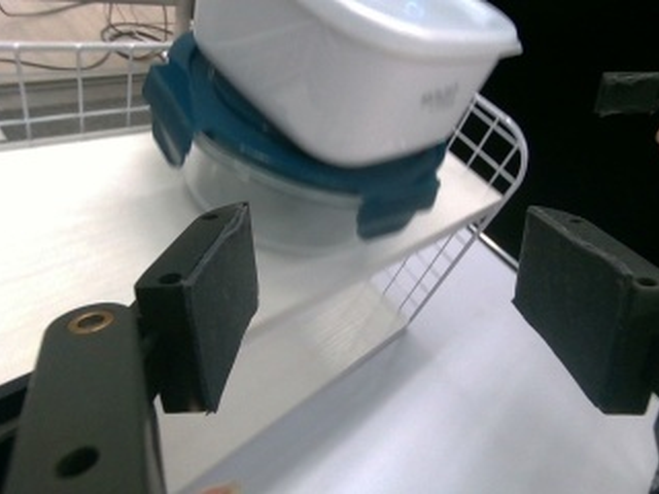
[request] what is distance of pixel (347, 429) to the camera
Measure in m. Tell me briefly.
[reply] Depth: 0.400m.
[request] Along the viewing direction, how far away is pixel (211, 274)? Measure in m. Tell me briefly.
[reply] It's 0.084m away.
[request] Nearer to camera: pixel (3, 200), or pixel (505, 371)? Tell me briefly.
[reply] That would be pixel (3, 200).
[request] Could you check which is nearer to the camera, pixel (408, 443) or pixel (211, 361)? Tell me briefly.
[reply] Pixel (211, 361), it seems.
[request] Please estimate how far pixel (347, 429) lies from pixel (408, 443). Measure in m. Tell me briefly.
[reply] Somewhere around 0.061m.
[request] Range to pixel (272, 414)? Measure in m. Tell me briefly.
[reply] It's 0.374m away.
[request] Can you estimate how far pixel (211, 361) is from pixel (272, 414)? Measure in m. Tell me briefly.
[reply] About 0.314m.
